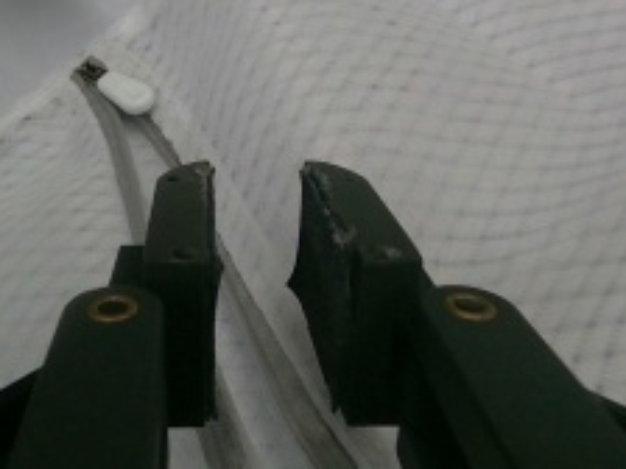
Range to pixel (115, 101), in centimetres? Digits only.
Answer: 17.2
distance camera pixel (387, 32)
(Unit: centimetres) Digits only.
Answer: 16.5
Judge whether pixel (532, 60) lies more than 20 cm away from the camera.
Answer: no
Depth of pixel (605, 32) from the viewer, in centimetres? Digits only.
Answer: 17.4
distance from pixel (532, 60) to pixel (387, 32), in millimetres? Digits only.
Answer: 40
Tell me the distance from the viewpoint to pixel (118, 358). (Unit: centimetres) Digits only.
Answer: 6.0
